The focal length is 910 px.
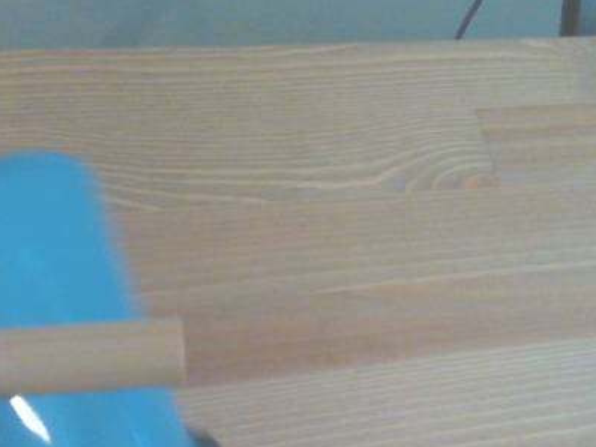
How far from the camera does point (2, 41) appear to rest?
2.807ft

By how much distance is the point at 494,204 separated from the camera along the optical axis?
1.495 feet

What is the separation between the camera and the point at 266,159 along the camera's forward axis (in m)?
0.431

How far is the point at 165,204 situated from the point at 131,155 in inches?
1.14

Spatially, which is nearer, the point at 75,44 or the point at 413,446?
the point at 413,446

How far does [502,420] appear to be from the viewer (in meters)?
0.403

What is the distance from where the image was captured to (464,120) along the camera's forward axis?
1.557 feet

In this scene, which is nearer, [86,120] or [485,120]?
[86,120]

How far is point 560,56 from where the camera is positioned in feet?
1.684

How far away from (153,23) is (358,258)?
0.536 m

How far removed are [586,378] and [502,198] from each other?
95mm

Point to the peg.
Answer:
[80,354]

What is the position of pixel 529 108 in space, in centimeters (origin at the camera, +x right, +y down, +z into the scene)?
(12.0, -5.9, 49.0)

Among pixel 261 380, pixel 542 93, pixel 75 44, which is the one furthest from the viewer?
pixel 75 44

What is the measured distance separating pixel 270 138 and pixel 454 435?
0.527 ft

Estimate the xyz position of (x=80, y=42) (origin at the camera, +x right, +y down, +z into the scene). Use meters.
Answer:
(-0.212, -0.176, 0.884)

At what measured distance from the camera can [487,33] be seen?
1.025 meters

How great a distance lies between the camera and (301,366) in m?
0.389
